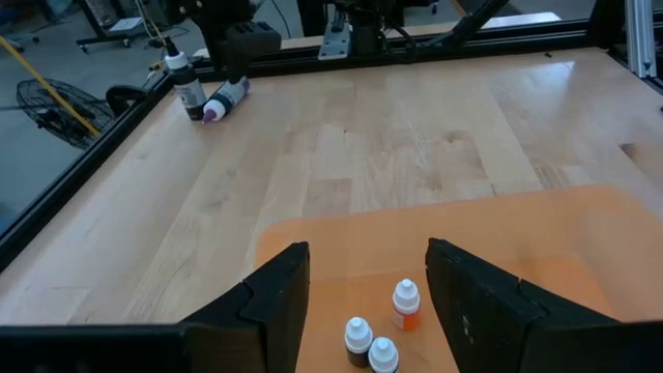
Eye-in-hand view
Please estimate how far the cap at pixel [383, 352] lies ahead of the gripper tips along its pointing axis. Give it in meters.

0.053m

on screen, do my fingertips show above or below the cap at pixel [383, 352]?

above

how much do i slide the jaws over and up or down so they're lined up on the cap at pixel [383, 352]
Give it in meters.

0.018m to the right / 0.099m down

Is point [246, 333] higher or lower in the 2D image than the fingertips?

lower

